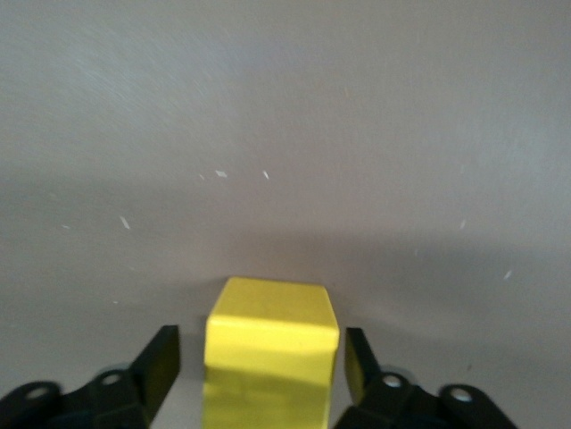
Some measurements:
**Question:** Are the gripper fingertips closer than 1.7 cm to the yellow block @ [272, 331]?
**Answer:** No

